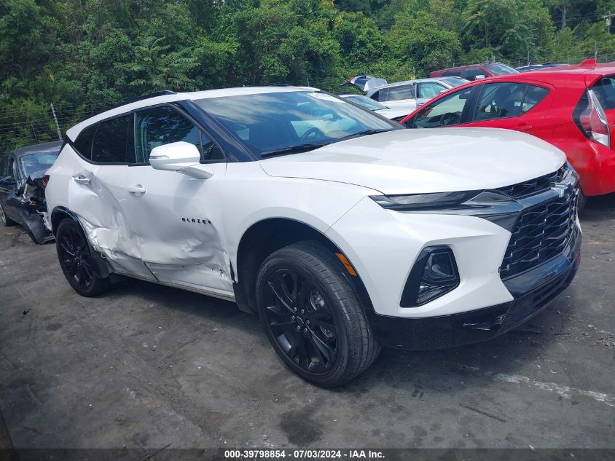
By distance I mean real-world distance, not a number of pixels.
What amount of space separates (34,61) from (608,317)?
2132cm

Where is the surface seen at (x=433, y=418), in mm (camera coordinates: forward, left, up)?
(2699, -635, -944)

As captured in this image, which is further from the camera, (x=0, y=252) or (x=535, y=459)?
(x=0, y=252)

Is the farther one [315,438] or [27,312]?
[27,312]

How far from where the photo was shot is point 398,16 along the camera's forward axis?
35.9 meters

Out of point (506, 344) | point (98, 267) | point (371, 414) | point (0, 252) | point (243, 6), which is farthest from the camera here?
point (243, 6)

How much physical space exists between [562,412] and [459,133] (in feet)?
5.75

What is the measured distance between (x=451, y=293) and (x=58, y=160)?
170 inches

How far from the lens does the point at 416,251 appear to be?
99.1 inches

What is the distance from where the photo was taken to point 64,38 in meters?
21.9

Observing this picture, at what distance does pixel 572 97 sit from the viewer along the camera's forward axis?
206 inches

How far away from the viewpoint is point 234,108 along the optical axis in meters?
3.78

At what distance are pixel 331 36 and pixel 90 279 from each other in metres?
26.5

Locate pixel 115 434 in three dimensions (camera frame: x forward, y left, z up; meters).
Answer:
(2.90, 1.04, -1.10)

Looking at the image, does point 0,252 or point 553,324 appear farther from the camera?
point 0,252

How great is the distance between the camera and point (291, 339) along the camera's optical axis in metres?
3.20

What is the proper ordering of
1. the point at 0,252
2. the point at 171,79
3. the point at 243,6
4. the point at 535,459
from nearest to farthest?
1. the point at 535,459
2. the point at 0,252
3. the point at 171,79
4. the point at 243,6

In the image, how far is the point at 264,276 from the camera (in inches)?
123

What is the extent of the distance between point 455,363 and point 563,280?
0.77 metres

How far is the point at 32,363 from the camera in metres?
3.92

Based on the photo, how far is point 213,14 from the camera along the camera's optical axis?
977 inches

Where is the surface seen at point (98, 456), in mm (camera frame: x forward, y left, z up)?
(2725, 1058, -1144)

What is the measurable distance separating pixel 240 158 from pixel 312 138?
576mm
